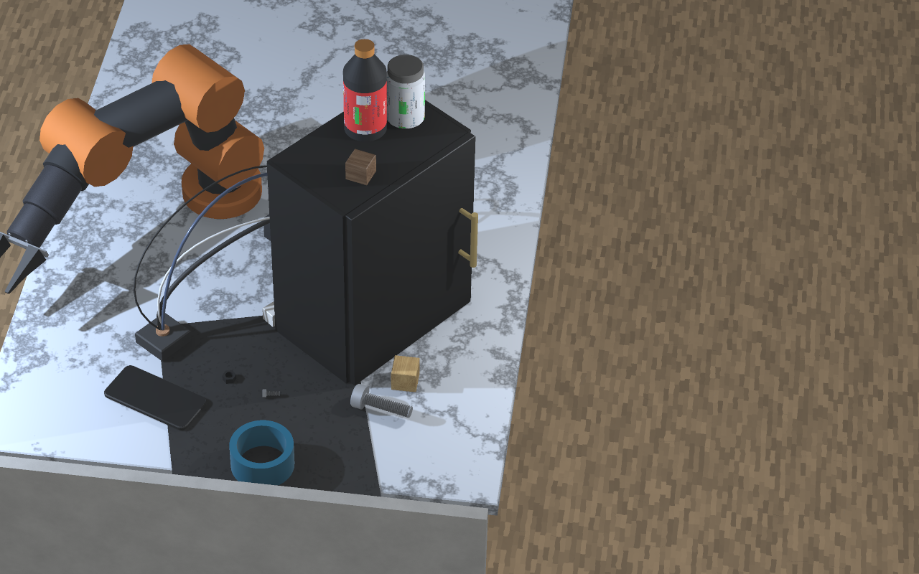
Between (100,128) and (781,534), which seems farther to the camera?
(781,534)

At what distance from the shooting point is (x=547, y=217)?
523.4 centimetres

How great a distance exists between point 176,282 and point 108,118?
0.30 meters

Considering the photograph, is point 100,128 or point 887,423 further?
point 887,423

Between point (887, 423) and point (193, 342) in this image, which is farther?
point (887, 423)

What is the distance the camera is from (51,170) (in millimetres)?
3961

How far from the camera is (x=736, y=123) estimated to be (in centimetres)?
545.8

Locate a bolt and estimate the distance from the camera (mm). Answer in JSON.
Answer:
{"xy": [378, 402], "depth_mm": 3866}

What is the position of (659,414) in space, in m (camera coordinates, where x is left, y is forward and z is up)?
(-0.394, 4.845, -0.251)

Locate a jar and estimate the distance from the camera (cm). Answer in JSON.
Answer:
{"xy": [406, 91], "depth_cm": 374.1}

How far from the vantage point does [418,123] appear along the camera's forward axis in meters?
3.80

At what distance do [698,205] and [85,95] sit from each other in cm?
139.0

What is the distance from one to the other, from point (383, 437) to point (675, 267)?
4.699 feet

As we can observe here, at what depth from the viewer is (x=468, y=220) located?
3913 mm

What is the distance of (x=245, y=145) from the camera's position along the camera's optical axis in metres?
4.11

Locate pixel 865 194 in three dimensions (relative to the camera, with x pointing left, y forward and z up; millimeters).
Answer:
(-876, 5303, 201)

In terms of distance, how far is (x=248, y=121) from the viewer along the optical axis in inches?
171.88

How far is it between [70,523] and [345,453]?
54.7 centimetres

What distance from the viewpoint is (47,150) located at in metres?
4.03
